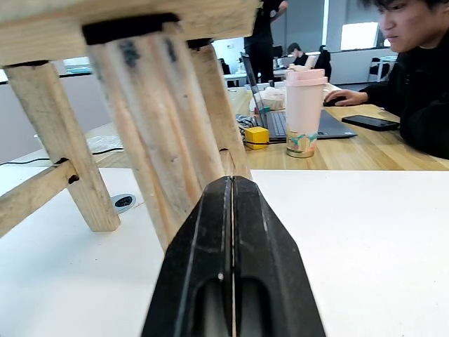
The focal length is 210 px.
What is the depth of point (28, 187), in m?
0.188
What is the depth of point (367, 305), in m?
0.184
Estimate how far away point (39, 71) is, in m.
0.189
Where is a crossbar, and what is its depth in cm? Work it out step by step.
Position in the image: (35, 196)
Endpoints: (22, 182), (40, 206)
Apparent span = √((40 - 22)² + (206 - 182)²) = 30 px
Physical span ≈ 2.6 cm
Distance from the camera = focal length · physical span / apparent span = 210 · 2.6 / 30 = 18.2 cm
